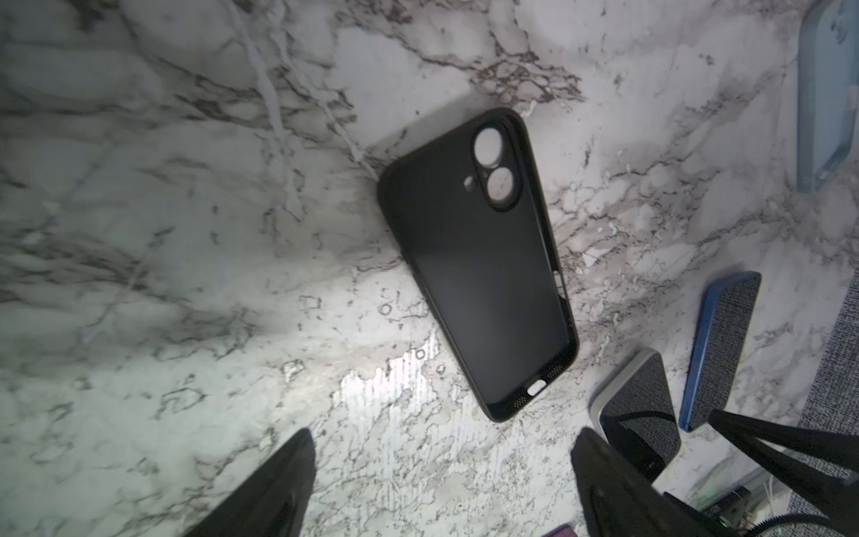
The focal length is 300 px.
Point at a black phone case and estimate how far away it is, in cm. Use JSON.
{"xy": [478, 250], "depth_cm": 15.5}
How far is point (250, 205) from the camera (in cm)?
11.0
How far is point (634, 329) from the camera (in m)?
0.228
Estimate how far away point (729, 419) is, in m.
0.194
